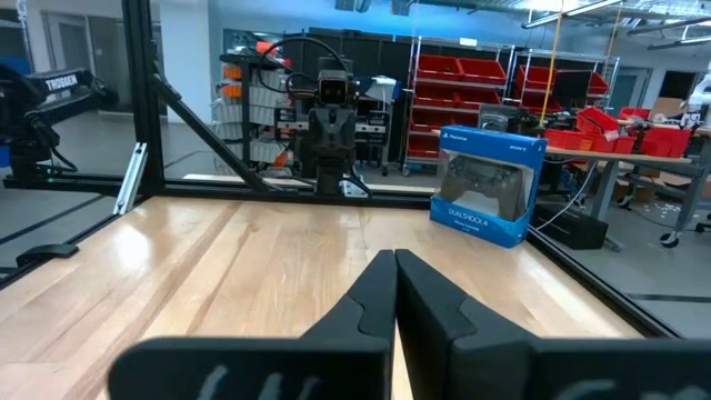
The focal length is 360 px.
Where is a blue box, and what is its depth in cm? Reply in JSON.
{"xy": [492, 160], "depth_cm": 58.1}
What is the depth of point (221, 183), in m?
0.740
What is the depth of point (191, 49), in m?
4.229
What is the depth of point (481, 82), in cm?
355.1
